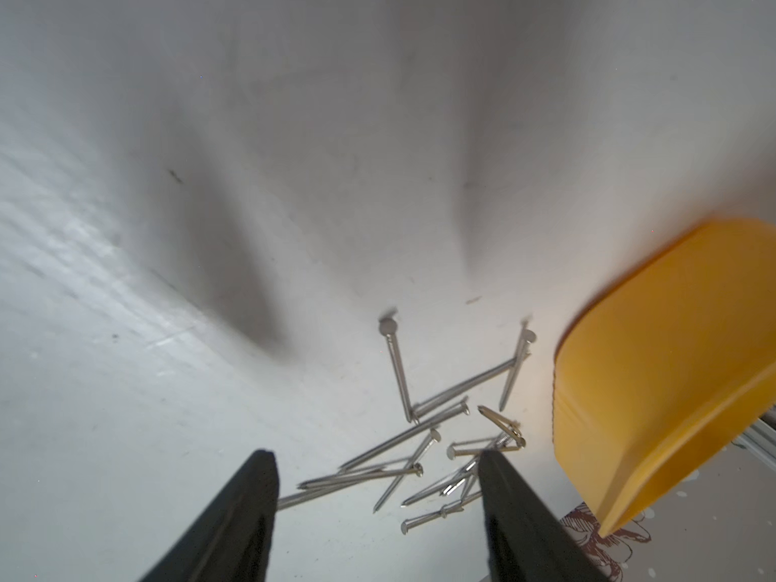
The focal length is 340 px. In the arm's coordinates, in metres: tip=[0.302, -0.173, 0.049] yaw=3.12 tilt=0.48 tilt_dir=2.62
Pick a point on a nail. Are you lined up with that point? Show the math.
Nail: at (432, 437)
Spot straight below the gripper: (335, 355)
Error right in the picture ~ 0.046 m
Error up in the picture ~ -0.087 m
Picture right, in the arm's axes = (cos(yaw), sin(yaw)) = (cos(3.12), sin(3.12)) = (-1.000, 0.022)
Picture up, in the arm's axes = (-sin(yaw), cos(yaw)) = (-0.022, -1.000)
Move = error right * picture right + error up * picture up = 0.046 * (-1.000, 0.022) + (-0.087) * (-0.022, -1.000) = (-0.044, 0.088) m
Target = tip + move = (0.302, -0.173) + (-0.044, 0.088) = (0.258, -0.085) m
Length of the move = sqrt((-0.044)**2 + 0.088**2) = 0.098 m
Lined up (within 0.02 m)? 0.098 >= 0.02, so no
